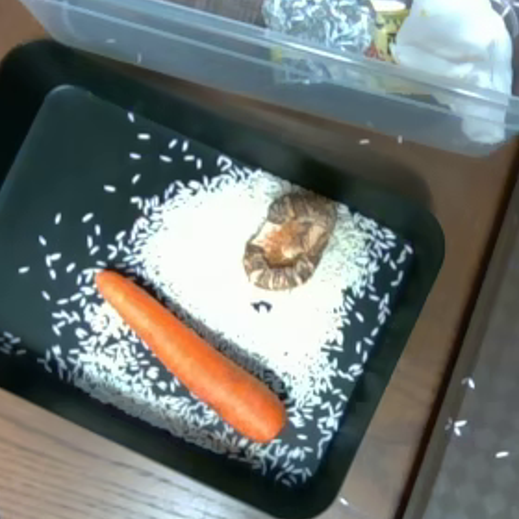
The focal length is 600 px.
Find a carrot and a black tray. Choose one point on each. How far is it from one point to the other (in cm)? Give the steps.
Carrot: pixel (217, 380), depth ≈ 33.8 cm
Black tray: pixel (45, 67), depth ≈ 36.3 cm
Difference in the image plane ≈ 21.5 cm
Depth difference = 36.3 - 33.8 = 2.5 cm
Distance = √(difference in the image plane² + depth difference²) = √(21.5² + 2.5²) = 21.6 cm
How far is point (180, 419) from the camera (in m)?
0.359
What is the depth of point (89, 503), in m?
0.359
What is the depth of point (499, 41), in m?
0.348
